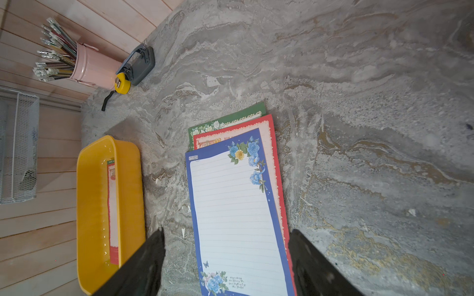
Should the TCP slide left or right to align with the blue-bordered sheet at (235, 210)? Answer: right
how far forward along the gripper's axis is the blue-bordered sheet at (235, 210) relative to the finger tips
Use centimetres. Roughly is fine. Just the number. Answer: 14
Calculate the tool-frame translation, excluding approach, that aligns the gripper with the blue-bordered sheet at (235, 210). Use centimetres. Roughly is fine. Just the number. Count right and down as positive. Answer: (1, 13)
